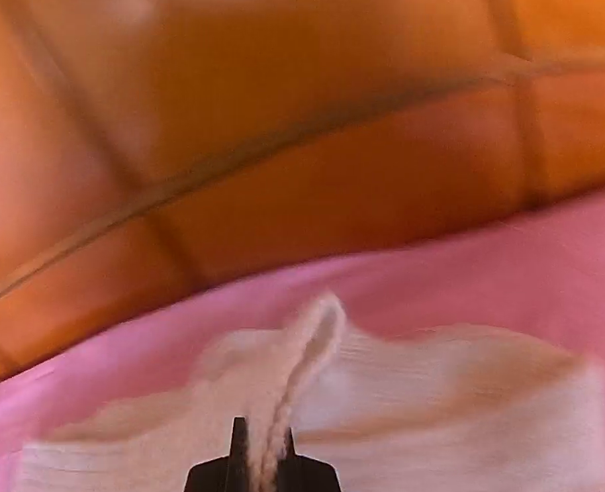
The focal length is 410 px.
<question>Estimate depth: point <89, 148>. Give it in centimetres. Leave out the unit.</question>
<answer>36.6</answer>
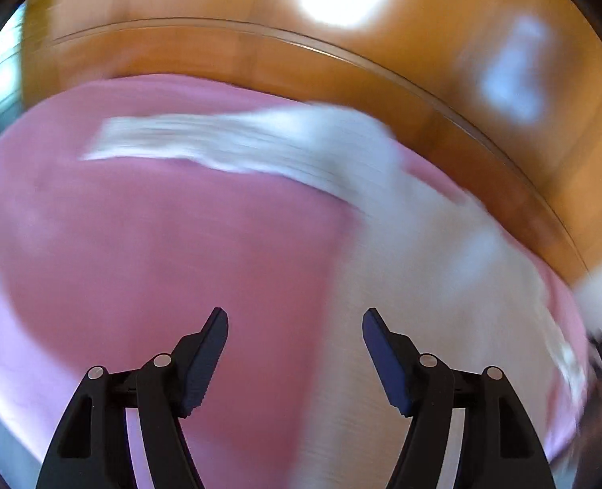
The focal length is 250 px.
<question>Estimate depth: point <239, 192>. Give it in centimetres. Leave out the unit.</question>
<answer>23.8</answer>
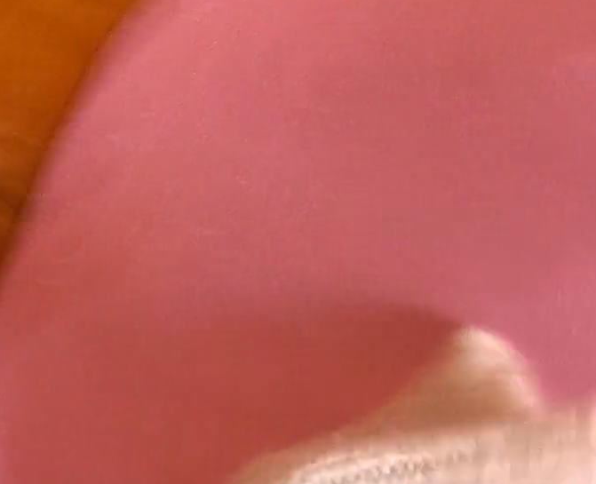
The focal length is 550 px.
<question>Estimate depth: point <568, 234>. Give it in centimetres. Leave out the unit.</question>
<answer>17.5</answer>
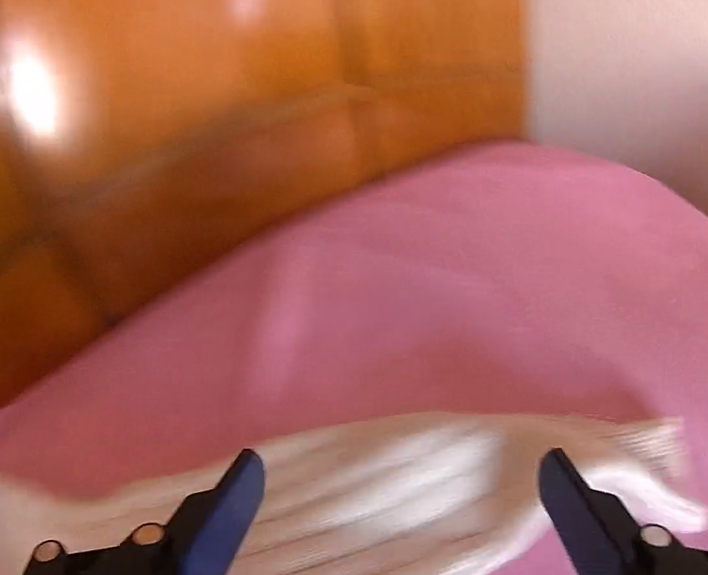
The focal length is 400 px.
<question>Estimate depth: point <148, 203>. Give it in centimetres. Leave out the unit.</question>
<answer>40.1</answer>
